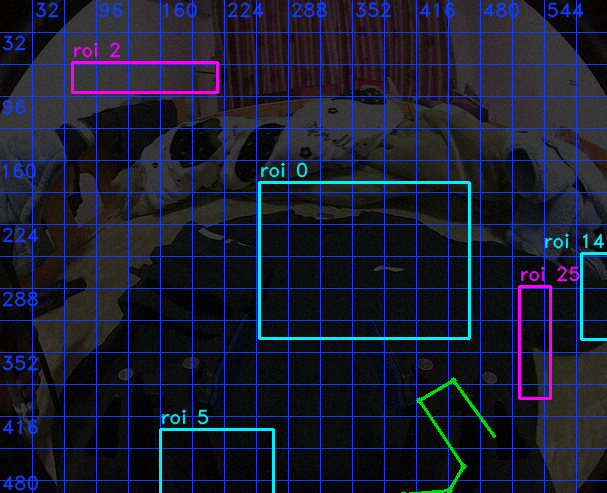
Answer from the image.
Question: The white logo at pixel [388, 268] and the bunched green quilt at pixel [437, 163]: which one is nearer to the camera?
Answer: Of the two, the white logo at pixel [388, 268] and the bunched green quilt at pixel [437, 163], the one nearest the camera is the white logo.

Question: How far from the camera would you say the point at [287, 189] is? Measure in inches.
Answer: From the viewpoint of this photo, the point at [287, 189] is 22.0in away.

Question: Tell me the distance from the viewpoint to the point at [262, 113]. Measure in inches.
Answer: The camera sees the point at [262, 113] at a depth of 32.8in.

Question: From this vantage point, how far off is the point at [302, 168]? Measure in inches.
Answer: The estimated depth of the point at [302, 168] from the camera is 19.8in.

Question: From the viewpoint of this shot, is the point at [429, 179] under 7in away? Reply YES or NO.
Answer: NO

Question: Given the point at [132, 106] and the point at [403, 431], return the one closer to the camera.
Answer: Of the point at [403, 431] and the point at [132, 106], the one nearer the lens is the point at [403, 431].

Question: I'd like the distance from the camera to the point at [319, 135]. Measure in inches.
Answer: The depth of the point at [319, 135] is 18.3in.

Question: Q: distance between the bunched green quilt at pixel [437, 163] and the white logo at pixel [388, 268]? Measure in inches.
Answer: The white logo at pixel [388, 268] lies at a distance from the bunched green quilt at pixel [437, 163] of about 10.4in.

